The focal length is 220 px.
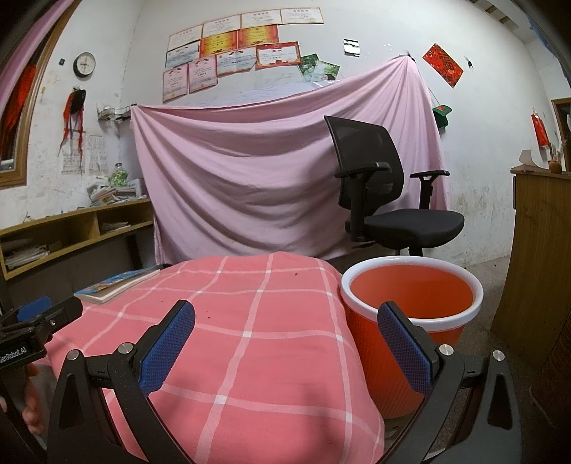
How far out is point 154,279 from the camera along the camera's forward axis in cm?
41.6

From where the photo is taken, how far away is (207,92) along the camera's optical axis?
3.560ft

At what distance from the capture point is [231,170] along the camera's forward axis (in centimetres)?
112.0

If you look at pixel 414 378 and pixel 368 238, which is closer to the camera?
pixel 414 378

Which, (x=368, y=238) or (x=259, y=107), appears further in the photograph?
(x=259, y=107)

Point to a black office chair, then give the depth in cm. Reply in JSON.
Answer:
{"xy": [389, 200], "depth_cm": 106.5}

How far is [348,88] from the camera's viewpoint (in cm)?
102.1

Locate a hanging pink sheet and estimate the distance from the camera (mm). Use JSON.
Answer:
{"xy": [278, 186], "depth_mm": 1119}

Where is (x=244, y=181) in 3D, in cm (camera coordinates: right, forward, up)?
(-20.5, 111.8, 29.6)

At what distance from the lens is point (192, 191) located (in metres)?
1.129

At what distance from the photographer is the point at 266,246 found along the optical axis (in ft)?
3.904

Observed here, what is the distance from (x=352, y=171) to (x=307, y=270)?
18.05 inches

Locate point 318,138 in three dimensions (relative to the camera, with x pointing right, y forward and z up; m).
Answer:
(0.195, 1.103, 0.543)

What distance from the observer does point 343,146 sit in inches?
34.08

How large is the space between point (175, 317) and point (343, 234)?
1.150 m

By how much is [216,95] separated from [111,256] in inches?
47.97

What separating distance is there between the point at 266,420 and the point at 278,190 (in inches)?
42.36

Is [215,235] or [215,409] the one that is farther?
[215,235]

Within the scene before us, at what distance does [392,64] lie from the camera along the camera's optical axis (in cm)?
94.9

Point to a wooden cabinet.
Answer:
(535,264)
